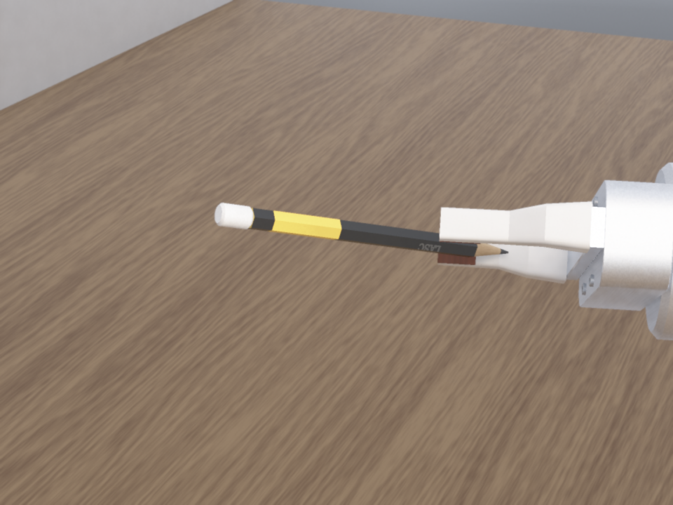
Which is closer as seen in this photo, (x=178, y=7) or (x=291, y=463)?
(x=291, y=463)

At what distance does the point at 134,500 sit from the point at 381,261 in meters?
1.01

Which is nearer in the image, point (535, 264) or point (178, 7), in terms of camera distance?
point (535, 264)

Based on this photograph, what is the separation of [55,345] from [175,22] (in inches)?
85.38

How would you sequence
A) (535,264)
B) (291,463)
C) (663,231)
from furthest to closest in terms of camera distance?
(291,463)
(535,264)
(663,231)

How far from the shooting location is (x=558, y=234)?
0.70 m

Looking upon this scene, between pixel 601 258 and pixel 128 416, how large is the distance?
2.20m

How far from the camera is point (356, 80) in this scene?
4.66 meters

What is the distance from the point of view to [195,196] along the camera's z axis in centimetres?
381.7

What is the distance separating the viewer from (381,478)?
2.68 meters

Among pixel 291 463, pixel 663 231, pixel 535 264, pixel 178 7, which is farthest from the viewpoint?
pixel 178 7

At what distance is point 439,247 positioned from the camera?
0.78 metres

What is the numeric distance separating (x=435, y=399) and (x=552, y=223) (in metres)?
2.25

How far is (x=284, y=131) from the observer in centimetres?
424.6

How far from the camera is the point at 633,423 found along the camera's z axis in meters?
2.86

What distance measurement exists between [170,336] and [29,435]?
1.373ft

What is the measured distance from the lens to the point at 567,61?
4857mm

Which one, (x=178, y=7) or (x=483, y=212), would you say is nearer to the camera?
(x=483, y=212)

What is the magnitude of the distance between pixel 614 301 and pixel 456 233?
0.287 ft

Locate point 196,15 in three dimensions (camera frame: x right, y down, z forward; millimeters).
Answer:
(-394, -668, 5238)

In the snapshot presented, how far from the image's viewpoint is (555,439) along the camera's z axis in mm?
2808

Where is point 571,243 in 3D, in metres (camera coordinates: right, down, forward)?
(0.088, -0.003, 0.695)

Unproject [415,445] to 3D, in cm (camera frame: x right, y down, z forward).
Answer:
(11.8, 28.8, 278.4)
